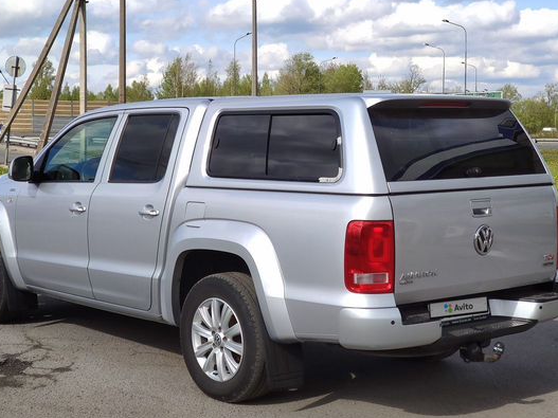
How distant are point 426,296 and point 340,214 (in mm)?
674

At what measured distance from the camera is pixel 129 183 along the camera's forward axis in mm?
6222

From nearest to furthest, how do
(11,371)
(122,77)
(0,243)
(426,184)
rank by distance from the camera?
1. (426,184)
2. (11,371)
3. (0,243)
4. (122,77)

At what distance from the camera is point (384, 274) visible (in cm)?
482

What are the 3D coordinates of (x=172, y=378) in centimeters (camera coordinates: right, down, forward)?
(-70, 111, 603)

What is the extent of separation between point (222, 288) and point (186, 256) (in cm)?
47

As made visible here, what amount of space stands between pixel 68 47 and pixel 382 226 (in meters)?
17.9

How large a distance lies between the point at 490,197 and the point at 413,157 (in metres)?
0.55

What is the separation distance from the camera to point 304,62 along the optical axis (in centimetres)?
5340

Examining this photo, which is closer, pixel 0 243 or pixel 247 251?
pixel 247 251

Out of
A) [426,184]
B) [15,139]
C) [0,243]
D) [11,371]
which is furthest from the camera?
[15,139]

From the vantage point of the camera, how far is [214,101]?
602 cm

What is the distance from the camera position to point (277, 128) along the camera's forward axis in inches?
215

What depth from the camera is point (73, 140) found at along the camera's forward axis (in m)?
7.00

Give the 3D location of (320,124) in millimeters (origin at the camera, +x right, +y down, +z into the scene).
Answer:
(233, -479, 5242)

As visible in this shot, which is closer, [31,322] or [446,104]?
[446,104]

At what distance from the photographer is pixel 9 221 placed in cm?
723

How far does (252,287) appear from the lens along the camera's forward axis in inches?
211

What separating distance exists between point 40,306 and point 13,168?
1784 millimetres

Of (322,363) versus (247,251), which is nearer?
(247,251)

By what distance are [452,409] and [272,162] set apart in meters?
1.80

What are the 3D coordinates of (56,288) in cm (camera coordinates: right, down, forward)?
(-165, 59, 683)

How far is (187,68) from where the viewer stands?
56193mm
